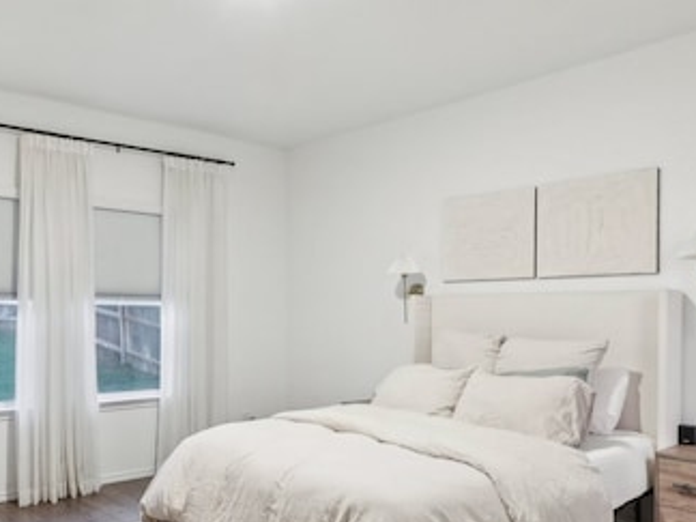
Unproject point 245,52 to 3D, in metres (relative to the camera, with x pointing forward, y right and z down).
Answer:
(3.97, -0.58, -1.16)

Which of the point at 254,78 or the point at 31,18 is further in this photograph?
the point at 254,78

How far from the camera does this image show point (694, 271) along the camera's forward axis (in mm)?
3577

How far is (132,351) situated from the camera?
227 inches

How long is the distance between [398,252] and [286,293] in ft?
4.60

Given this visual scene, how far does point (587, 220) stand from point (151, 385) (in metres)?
3.71

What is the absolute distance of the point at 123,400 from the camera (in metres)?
5.04

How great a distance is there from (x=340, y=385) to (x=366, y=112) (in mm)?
2146

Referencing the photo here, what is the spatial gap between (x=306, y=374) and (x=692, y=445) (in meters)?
3.23

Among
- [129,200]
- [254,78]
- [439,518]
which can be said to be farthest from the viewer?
[129,200]

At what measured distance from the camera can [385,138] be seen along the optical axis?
5.34 metres

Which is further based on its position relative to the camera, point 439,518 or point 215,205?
point 215,205

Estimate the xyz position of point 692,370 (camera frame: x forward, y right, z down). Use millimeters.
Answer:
(3528, 1794, 581)

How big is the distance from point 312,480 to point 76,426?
280cm

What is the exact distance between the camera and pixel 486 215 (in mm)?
4522

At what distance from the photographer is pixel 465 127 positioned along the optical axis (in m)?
4.76

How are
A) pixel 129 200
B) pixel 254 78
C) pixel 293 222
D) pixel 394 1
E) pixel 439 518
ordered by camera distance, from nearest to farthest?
pixel 439 518 < pixel 394 1 < pixel 254 78 < pixel 129 200 < pixel 293 222

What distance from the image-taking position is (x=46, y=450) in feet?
14.6

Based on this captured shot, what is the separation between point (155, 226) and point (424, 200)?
213cm

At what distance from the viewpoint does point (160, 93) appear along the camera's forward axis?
15.4 feet

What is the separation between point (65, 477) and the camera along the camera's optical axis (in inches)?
178

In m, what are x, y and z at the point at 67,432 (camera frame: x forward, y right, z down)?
(4.55, -1.96, 1.20)

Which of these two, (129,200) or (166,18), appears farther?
(129,200)
